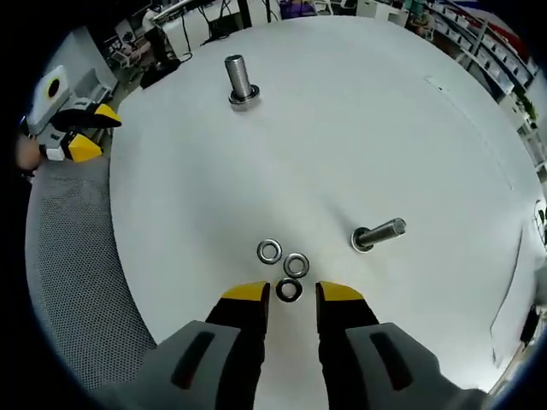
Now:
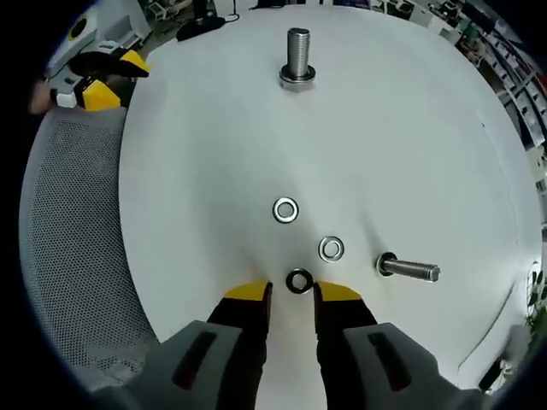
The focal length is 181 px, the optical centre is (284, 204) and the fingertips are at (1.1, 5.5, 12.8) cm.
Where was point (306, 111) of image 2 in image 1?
[259, 125]
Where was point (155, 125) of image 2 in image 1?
[136, 167]
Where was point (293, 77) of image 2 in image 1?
[241, 98]
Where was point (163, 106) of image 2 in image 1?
[140, 149]
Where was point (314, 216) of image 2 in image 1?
[285, 215]
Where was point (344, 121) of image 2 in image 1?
[294, 124]
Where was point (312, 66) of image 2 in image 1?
[255, 84]
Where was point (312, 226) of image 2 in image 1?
[285, 226]
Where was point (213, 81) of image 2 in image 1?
[177, 119]
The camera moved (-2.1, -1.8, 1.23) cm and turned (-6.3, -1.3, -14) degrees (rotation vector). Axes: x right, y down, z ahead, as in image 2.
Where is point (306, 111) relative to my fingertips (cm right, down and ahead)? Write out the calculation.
Match in image 1: (259, 125)
Lens distortion: too large to triangulate
Depth by eye ≈ 15.5 cm
Right of the camera ≈ 2.1 cm
Down from the camera ≈ -8.9 cm
Offset = (right, down, depth) - fingertips = (2.1, -8.9, 15.5) - (1.1, 5.5, 12.8) = (1.0, -14.4, 2.7) cm
Would the fingertips close on that exact spot? no
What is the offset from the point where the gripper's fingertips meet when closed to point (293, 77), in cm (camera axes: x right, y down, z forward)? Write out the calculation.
Match in image 1: (241, 98)
Lens distortion: too large to triangulate
Depth by eye ≈ 14.5 cm
Right of the camera ≈ 0.9 cm
Down from the camera ≈ -12.5 cm
Offset = (right, down, depth) - fingertips = (0.9, -12.5, 14.5) - (1.1, 5.5, 12.8) = (-0.2, -18.0, 1.7) cm
Would the fingertips close on that exact spot? no
